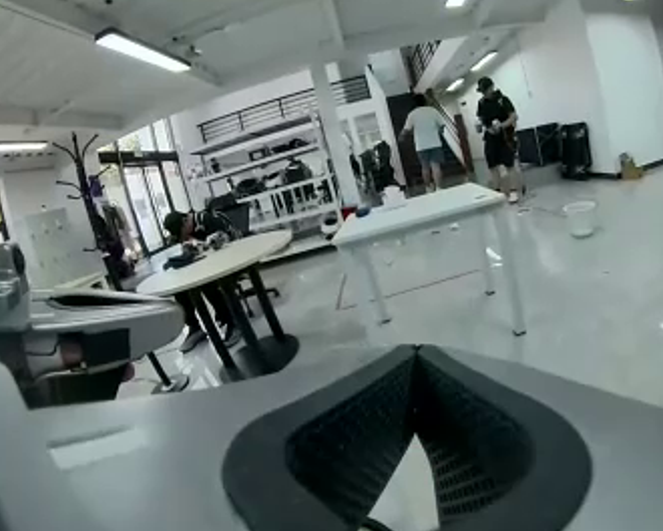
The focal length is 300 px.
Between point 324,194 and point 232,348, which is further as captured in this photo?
point 324,194

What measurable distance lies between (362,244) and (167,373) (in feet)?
6.18

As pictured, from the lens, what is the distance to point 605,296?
1.21 metres

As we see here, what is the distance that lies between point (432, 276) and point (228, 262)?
148.8 centimetres

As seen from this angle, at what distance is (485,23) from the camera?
3.00m

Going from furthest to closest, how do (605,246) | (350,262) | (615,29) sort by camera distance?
(615,29) → (605,246) → (350,262)

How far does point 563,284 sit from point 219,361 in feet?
7.68

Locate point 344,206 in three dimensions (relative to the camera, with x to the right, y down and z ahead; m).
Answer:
(0.158, -0.792, 4.083)

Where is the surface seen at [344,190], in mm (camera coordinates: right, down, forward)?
(153, -1017, 4085)

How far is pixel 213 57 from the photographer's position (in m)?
3.25

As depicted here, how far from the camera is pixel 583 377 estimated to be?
3.025 feet

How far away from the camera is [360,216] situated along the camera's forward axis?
1.63 meters

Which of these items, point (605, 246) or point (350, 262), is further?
point (605, 246)

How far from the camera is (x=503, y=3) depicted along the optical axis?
2.55 metres

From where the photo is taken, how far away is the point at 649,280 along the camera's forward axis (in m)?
1.10

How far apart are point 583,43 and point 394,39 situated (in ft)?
8.46

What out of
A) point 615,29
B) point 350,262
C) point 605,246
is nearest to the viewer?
point 350,262

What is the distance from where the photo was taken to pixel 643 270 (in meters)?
1.19

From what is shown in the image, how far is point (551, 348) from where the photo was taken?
44.58 inches

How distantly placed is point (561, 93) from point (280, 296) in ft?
15.16

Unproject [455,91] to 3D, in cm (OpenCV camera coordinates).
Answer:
(224.1, -335.0, 485.9)

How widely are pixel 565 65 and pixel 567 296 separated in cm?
373.1

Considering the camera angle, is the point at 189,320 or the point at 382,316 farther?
the point at 189,320
